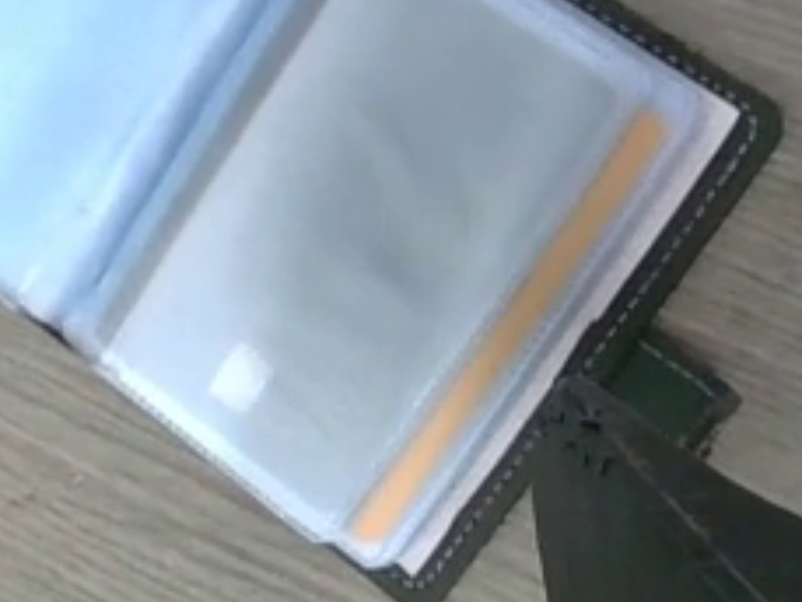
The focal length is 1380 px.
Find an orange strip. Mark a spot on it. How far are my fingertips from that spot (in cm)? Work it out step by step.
Where the fingertips would meet: pixel (252, 402), depth ~ 14.9 cm
Orange strip: pixel (618, 176), depth ~ 21.5 cm
Forward = object depth - fingertip depth = 21.5 - 14.9 = 6.6 cm
Right of the fingertips ~ 5.6 cm
Down from the fingertips ~ -2.7 cm
Total distance = sqrt(forward**2 + right**2 + down**2) = sqrt(6.6**2 + 5.6**2 + (-2.7)**2) = 9.1 cm
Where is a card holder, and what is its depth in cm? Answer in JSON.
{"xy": [222, 96], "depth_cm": 23.3}
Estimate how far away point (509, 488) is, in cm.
22.8
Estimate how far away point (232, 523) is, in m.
0.25
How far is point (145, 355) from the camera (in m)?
0.24
